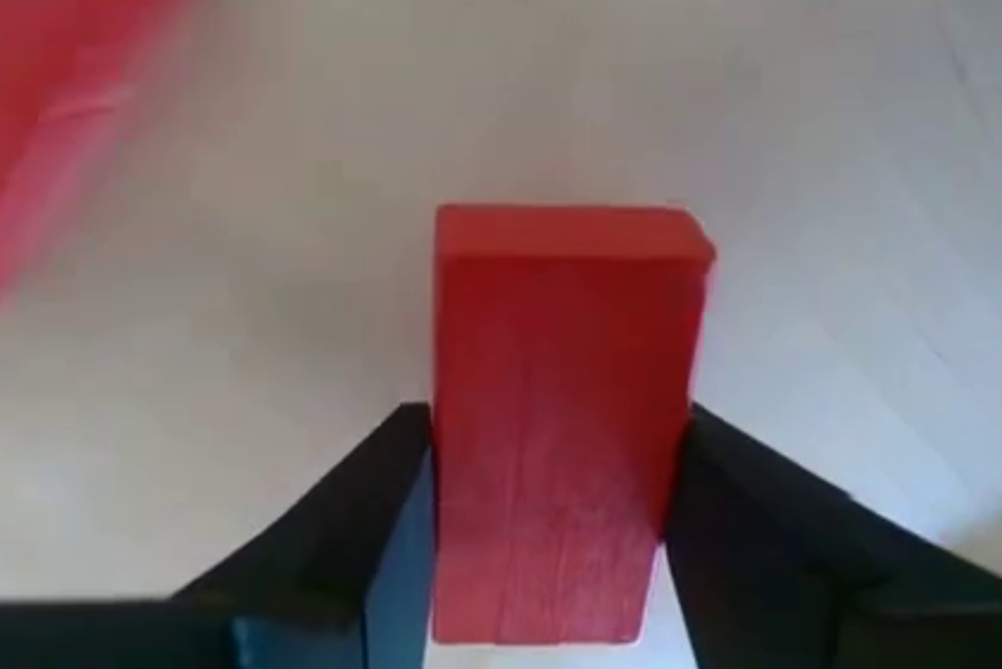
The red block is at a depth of 0.08m.
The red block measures 0.03m across.
